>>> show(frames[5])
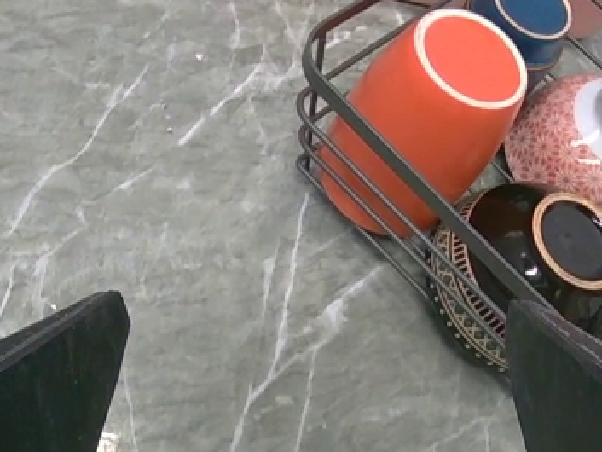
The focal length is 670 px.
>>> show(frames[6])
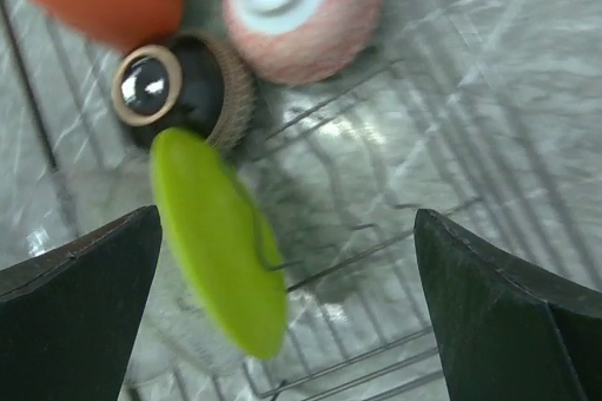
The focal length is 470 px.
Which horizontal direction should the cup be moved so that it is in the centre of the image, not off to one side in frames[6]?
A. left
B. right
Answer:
B. right
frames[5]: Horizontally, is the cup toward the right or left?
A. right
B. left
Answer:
A. right
